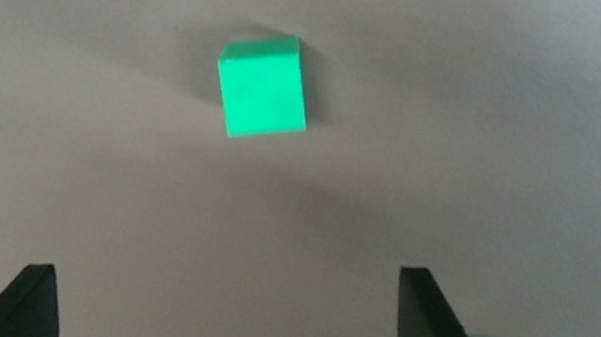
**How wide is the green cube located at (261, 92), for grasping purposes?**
around 3.5 cm

